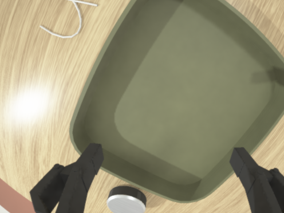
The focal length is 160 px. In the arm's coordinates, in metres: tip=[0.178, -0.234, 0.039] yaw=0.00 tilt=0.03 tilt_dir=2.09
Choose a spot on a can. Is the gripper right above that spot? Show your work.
Can: at (126, 201)
Where the gripper would land: (165, 104)
Error right in the image ≈ -0.067 m
Error up in the image ≈ -0.194 m
Image right, in the arm's axes = (cos(yaw), sin(yaw)) = (cos(0.00), sin(0.00)) = (1.000, 0.000)
Image up, in the arm's axes = (-sin(yaw), cos(yaw)) = (0.000, 1.000)
Move = error right × image right + error up × image up = -0.067 × (1.000, 0.000) + (-0.194) × (0.000, 1.000) = (-0.067, -0.194) m
Goal = tip + move = (0.178, -0.234) + (-0.067, -0.194) = (0.111, -0.428) m
Length of the move = √((-0.067)² + (-0.194)²) = 0.205 m
Lined up (within 0.02 m)? 0.205 ≥ 0.02, so no
